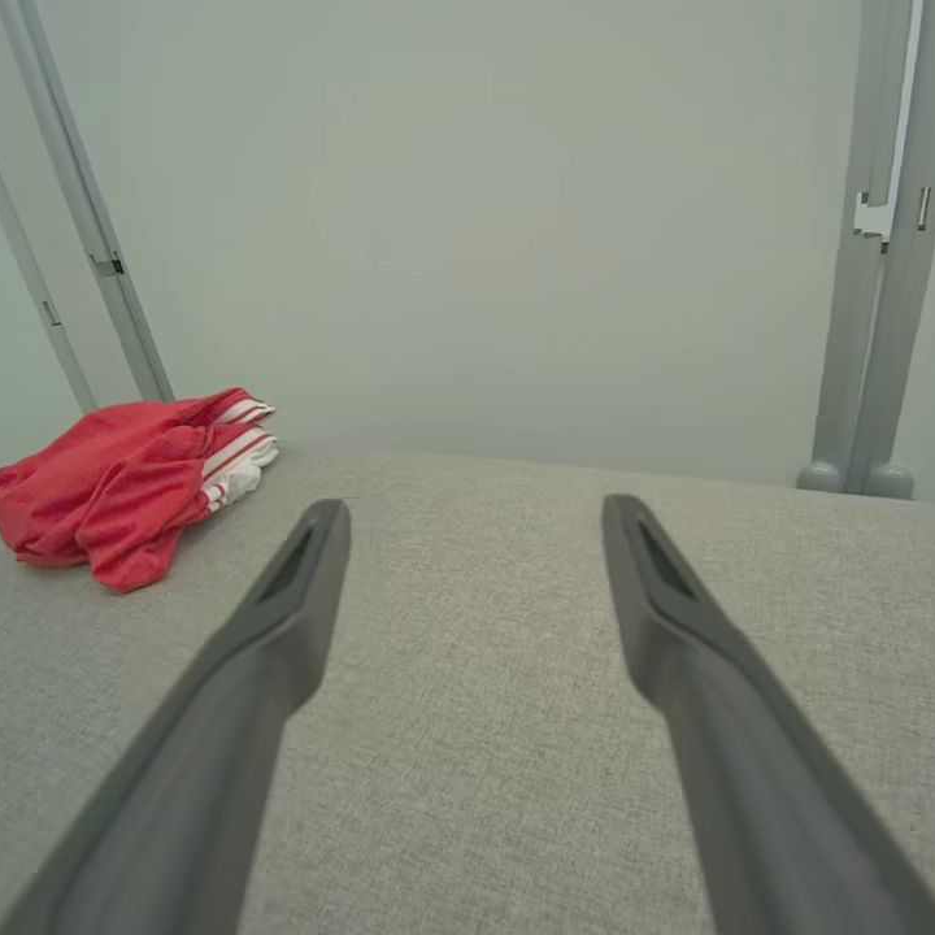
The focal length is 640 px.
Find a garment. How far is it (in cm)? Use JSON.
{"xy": [156, 462], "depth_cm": 40.8}
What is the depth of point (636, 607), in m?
0.086
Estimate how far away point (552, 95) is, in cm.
61.1
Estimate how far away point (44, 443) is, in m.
0.902
